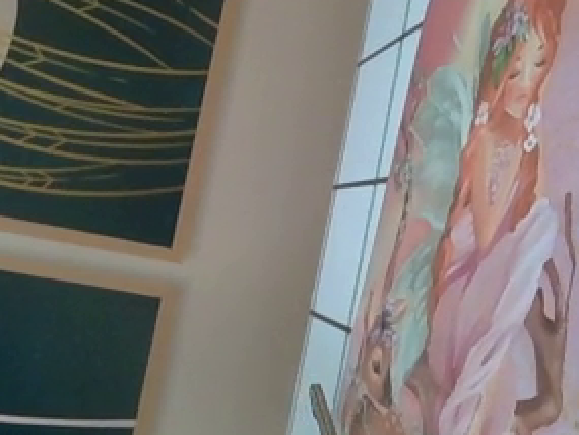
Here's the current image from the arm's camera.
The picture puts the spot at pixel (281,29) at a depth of 70.8 cm.
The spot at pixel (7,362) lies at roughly 66.8 cm from the camera.
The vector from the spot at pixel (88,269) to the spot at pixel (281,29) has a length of 26.4 cm.
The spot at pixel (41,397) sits 67.2 cm from the camera.
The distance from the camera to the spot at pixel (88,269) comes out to 68.0 cm.
